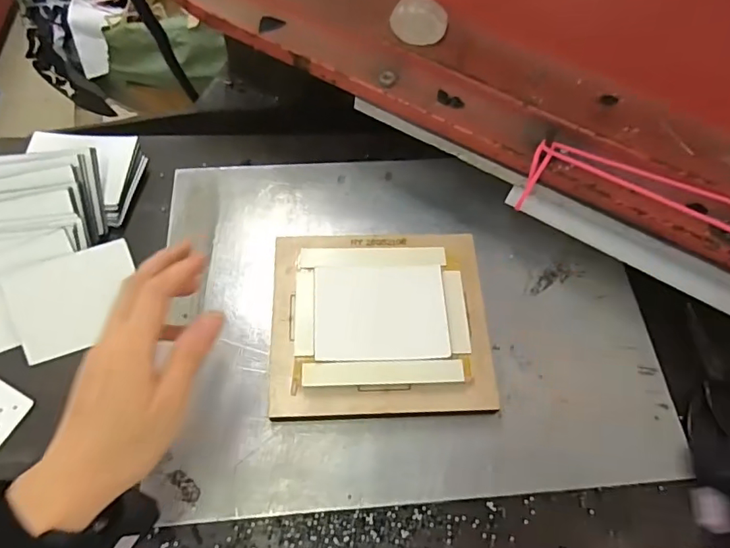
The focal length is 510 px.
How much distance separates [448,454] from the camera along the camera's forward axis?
15.64 inches

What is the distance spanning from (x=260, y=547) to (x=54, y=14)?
108.9cm

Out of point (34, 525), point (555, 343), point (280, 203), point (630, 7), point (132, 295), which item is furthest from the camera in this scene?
point (280, 203)

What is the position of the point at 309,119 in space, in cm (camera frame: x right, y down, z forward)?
(-6.9, -19.1, 63.0)

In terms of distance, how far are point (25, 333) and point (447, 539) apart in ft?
1.29

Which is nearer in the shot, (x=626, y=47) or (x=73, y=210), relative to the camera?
(x=626, y=47)

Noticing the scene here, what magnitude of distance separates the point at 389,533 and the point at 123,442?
0.22 meters

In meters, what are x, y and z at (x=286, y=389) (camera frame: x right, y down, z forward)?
(-0.061, 0.090, 0.399)

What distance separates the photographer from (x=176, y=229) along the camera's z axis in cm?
47.9

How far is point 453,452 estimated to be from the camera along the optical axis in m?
0.40

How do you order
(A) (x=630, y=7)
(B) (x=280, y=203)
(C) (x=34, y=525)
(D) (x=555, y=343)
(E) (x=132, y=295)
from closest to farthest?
1. (C) (x=34, y=525)
2. (E) (x=132, y=295)
3. (A) (x=630, y=7)
4. (D) (x=555, y=343)
5. (B) (x=280, y=203)

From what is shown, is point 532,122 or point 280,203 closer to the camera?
point 532,122

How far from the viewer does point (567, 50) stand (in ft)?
1.38

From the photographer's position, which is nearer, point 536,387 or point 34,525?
point 34,525

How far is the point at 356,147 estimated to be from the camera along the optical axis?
0.58 m

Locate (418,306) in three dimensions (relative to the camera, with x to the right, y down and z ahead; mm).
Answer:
(44, 27, 420)

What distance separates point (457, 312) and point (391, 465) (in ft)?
0.43

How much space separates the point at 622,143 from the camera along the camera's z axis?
40.8 cm

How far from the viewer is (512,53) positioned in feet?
1.44

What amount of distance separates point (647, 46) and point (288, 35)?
0.30m

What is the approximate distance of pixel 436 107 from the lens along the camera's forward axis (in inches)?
17.23

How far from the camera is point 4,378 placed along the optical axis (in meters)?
0.44

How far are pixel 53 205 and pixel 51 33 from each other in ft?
2.52
